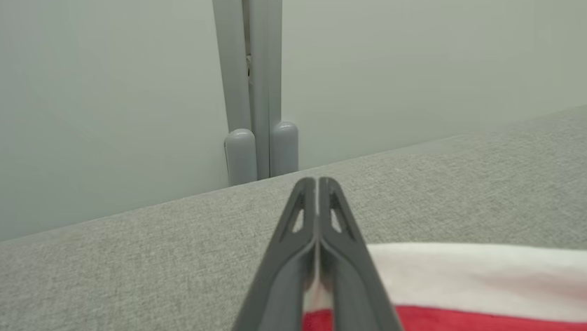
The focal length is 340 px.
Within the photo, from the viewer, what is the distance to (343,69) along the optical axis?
18.49 inches

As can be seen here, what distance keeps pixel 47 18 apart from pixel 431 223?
369 mm

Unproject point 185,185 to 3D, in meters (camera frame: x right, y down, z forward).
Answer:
(-0.149, 0.028, 0.478)

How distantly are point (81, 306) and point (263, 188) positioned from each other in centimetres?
10.4

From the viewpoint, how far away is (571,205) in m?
0.17

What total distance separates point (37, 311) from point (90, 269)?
0.075 ft

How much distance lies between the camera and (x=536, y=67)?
0.63m

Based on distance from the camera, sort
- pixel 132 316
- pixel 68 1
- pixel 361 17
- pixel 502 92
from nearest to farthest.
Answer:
pixel 132 316 < pixel 68 1 < pixel 361 17 < pixel 502 92

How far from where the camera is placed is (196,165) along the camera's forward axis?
0.47m

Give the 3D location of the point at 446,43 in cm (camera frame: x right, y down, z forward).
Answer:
(23.4, -18.7, 51.3)

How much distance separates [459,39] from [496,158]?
1.226 ft

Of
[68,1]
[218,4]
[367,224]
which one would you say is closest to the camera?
[367,224]

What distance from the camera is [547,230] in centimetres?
15.9

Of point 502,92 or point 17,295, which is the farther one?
point 502,92

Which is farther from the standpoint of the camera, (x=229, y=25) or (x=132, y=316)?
(x=229, y=25)

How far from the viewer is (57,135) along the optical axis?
14.84 inches

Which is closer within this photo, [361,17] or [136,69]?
[136,69]

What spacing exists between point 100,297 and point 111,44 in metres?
0.30

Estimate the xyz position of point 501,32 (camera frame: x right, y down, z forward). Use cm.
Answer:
(34.5, -22.0, 54.7)

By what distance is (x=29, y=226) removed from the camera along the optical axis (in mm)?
420

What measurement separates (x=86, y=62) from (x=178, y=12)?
105 millimetres

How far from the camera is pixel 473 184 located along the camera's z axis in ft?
0.63

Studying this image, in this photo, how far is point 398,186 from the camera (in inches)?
7.61
